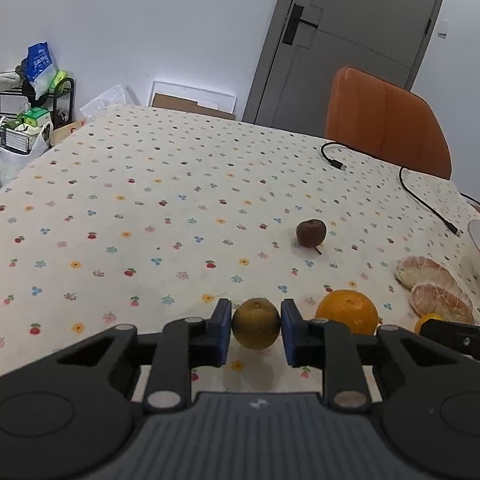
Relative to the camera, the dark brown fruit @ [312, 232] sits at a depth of 0.257 metres.
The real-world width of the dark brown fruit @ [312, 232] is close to 0.026 metres.
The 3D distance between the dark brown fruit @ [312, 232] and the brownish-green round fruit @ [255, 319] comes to 0.139 metres.
